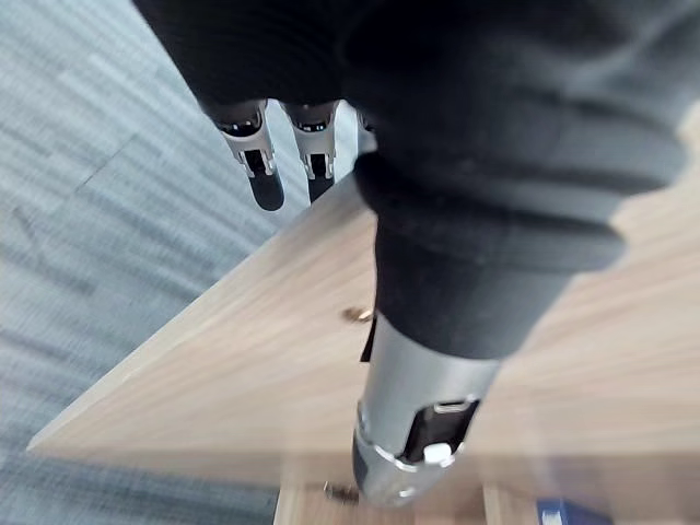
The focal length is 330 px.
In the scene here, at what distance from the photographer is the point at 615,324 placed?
0.426 ft

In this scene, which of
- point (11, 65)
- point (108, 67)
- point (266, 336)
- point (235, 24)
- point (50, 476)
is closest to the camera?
point (235, 24)

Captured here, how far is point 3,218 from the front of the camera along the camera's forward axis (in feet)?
1.824

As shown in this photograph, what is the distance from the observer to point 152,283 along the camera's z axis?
2.259 ft

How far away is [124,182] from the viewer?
2.433 ft

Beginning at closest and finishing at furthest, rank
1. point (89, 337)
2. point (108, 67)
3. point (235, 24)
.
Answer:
point (235, 24), point (89, 337), point (108, 67)

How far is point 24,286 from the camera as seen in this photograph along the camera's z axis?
1.762 ft

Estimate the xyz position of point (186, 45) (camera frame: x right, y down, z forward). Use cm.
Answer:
(-3.7, -4.9, 7.1)

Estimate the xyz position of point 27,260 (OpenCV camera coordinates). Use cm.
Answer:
(-55.9, -1.9, 55.5)

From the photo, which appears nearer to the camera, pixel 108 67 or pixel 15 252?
pixel 15 252

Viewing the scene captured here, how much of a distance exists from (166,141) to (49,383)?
633mm

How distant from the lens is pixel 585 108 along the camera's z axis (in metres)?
0.042

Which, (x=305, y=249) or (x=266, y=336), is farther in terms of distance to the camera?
(x=266, y=336)

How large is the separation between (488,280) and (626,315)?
0.366ft

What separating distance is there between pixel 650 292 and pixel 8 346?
0.741m

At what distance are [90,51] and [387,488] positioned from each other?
3.868 ft

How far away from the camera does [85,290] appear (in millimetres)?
597

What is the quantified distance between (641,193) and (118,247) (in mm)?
817

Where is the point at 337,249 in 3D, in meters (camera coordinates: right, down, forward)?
(-0.009, -0.009, 0.128)

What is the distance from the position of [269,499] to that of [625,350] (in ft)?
2.473

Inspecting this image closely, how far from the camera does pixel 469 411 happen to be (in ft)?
0.223

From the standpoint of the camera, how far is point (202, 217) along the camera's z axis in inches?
33.62

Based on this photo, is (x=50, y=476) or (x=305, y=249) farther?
(x=50, y=476)
